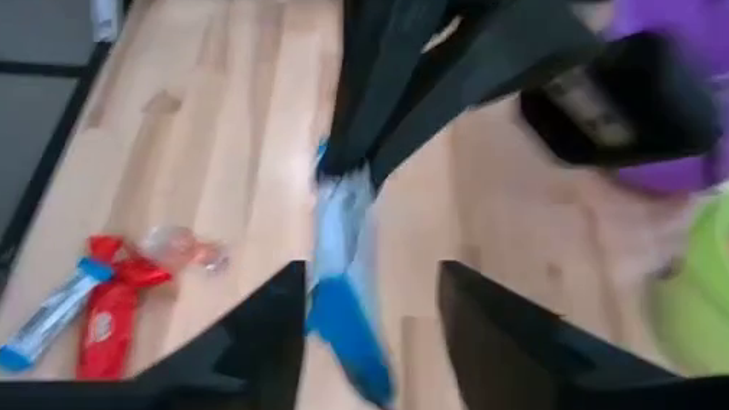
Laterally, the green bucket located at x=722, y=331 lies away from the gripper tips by 21.8 cm to the right.
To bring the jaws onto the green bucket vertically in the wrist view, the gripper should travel 11.2 cm down.
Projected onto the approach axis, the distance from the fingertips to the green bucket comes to 14.0 cm.
